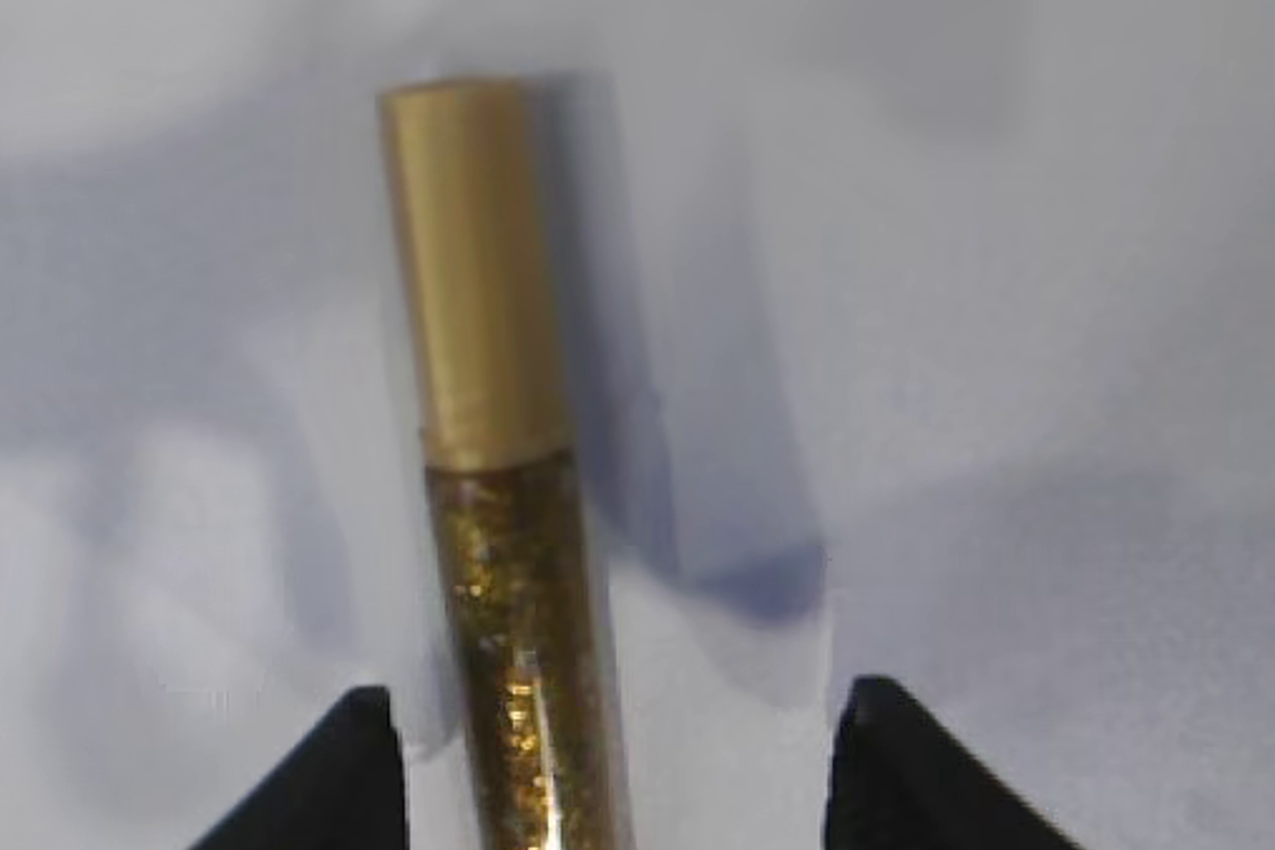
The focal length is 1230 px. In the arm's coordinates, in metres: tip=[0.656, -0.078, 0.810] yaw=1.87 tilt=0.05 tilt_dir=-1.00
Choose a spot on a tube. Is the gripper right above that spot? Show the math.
Tube: pixel (511, 660)
Spot straight below the gripper: (610, 717)
Gap right in the image ~ -0.008 m
Gap up in the image ~ 0.010 m
Image right, in the arm's axes = (cos(yaw), sin(yaw)) = (cos(1.87), sin(1.87)) = (-0.295, 0.956)
Image up, in the arm's axes = (-sin(yaw), cos(yaw)) = (-0.956, -0.295)
Move = gap right * image right + gap up * image up = -0.008 * (-0.295, 0.956) + 0.010 * (-0.956, -0.295) = (-0.007, -0.011) m
Goal = tip + move = (0.656, -0.078) + (-0.007, -0.011) = (0.649, -0.089) m
Distance to move = sqrt((-0.007)**2 + (-0.011)**2) = 0.013 m
Lined up (within 0.02 m)? 0.013 < 0.02, so yes
